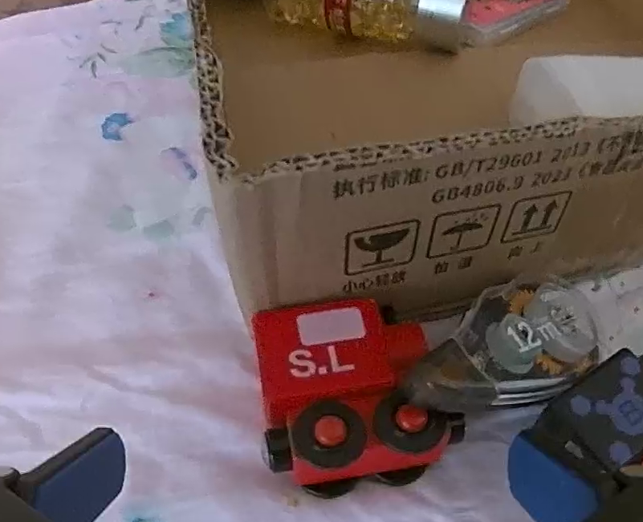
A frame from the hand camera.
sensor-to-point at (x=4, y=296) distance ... 19.5 cm.
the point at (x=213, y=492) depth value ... 15.9 cm.
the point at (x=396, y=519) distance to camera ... 15.5 cm.
